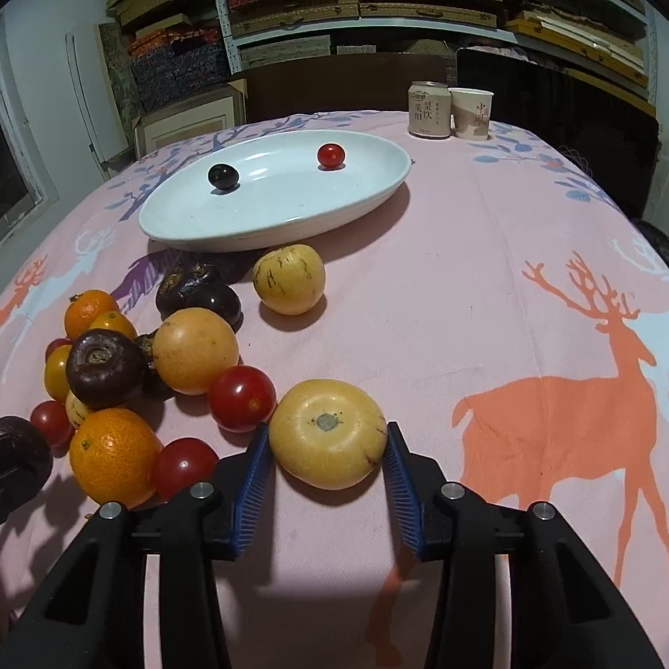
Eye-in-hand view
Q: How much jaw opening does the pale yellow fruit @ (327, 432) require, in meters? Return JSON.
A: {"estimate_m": 0.042}
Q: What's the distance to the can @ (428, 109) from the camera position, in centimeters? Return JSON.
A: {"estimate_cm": 33.9}
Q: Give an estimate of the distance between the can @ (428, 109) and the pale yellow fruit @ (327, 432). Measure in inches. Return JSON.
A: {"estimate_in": 18.2}
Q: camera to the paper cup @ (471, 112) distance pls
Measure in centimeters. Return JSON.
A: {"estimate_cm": 33.2}
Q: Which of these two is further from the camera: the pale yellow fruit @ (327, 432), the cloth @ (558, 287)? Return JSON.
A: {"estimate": "cloth"}
